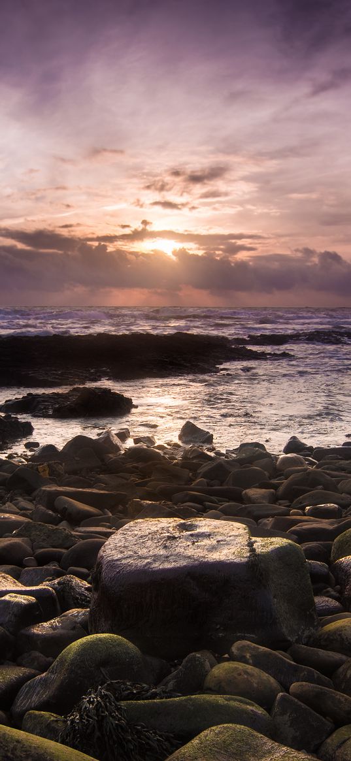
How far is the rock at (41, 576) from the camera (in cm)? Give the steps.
Opposite edges: (19, 578), (63, 573)
Real size ≈ 27.7 cm
Apparent size = √((63 − 19)² + (578 − 573)²) = 44 px
Focal length ≈ 570 px
Distance = focal length × real size / apparent size = 570 × 27.7 / 44 = 358.8 cm
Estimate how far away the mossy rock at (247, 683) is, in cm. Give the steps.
Opposite edges: (209, 673), (278, 694)
Real size ≈ 28.6 cm
Apparent size = √((278 − 209)² + (694 − 673)²) = 72 px
Distance = focal length × real size / apparent size = 570 × 28.6 / 72 = 226.4 cm
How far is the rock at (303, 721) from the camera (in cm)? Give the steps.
Opposite edges: (275, 701), (329, 735)
Real size ≈ 23.6 cm
Apparent size = √((329 − 275)² + (735 − 701)²) = 64 px
Distance = focal length × real size / apparent size = 570 × 23.6 / 64 = 210.2 cm
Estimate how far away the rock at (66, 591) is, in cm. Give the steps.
Opposite edges: (47, 584), (90, 585)
Real size ≈ 24.6 cm
Apparent size = √((90 − 47)² + (585 − 584)²) = 43 px
Distance = focal length × real size / apparent size = 570 × 24.6 / 43 = 326.1 cm
